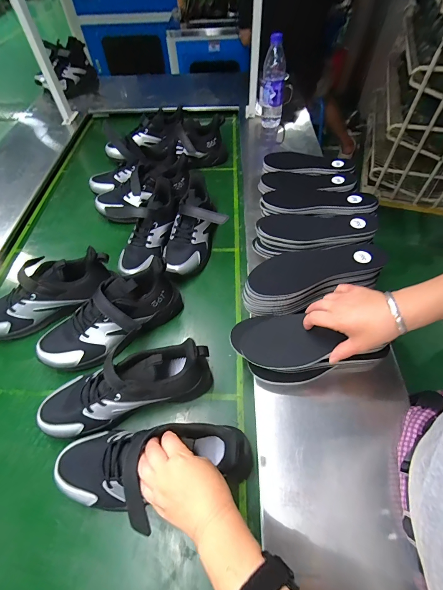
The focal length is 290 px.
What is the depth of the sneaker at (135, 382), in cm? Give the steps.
Edges: (36, 416), (208, 358)
Real size parallel to the image plane ~ 28.2 cm
Size in the image = sqrt((208 - 36)**2 + (416 - 358)**2) = 182 px
Distance = focal length * real size / size in the image = 290 * 28.2 / 182 = 44.9 cm
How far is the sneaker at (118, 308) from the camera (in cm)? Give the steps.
Edges: (41, 362), (170, 279)
Real size parallel to the image plane ~ 26.6 cm
Size in the image = sqrt((170 - 41)**2 + (362 - 279)**2) = 153 px
Distance = focal length * real size / size in the image = 290 * 26.6 / 153 = 50.4 cm
